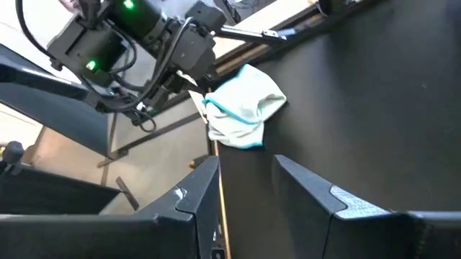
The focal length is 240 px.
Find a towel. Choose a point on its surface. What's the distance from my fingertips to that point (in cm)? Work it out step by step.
Where the fingertips would meet: at (252, 167), depth ≈ 10.9 cm
Towel: at (248, 98), depth ≈ 49.9 cm
Ahead = object depth - fingertip depth = 49.9 - 10.9 = 39.0 cm
Right of the fingertips ≈ 3.1 cm
Down from the fingertips ≈ -8.1 cm
Straight-line distance = √(ahead² + right² + down²) = √(39.0² + 3.1² + (-8.1)²) = 40.0 cm
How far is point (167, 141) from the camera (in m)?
1.934
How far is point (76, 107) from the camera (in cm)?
222.4
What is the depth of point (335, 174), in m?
0.385
